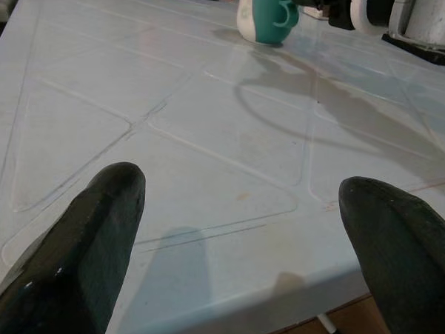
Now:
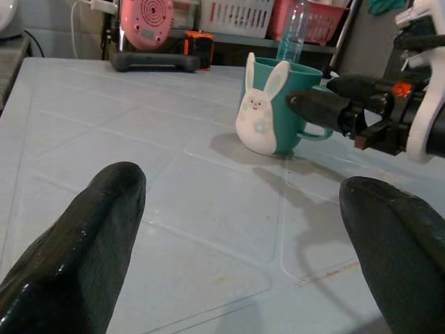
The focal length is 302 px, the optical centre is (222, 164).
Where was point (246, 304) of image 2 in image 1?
[270, 222]
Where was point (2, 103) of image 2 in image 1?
[7, 13]
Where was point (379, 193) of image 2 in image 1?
on the gripper
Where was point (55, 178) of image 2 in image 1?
[63, 87]
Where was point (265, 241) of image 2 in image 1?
[291, 164]
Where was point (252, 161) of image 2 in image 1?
[277, 87]
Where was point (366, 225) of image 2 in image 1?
on the gripper
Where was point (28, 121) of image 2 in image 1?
[35, 31]
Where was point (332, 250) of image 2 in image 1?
hidden
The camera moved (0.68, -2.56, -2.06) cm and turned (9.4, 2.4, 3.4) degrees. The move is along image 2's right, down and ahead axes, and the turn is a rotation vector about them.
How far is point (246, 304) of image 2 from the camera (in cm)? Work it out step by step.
In image 1: (270, 222)
Lens distortion: small
Corrected for the turn = (270, 222) rotated by (-9.4, -2.4, -3.4) degrees = (264, 272)
Shift in y = 272 - 304 = -32 px
Pixels from centre = 272 - 164 = 108 px
Depth = (focal length * move down - pixels from centre * move ahead) / shift = (302 * (-2.56) - 108 * (-2.06)) / (-32) = (-773.12 - (-222.48)) / (-32) = -550.64 / (-32) = 17.2 cm
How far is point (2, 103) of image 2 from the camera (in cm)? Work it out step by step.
In image 1: (7, 13)
Lens distortion: small
Corrected for the turn = (7, 13) rotated by (-9.4, -2.4, -3.4) degrees = (-5, 80)
Shift in y = 80 - 103 = -23 px
Pixels from centre = 80 - 164 = -84 px
Depth = (focal length * move down - pixels from centre * move ahead) / shift = (302 * (-2.56) - (-84) * (-2.06)) / (-23) = (-773.12 - 173.04) / (-23) = -946.16 / (-23) = 41.1 cm
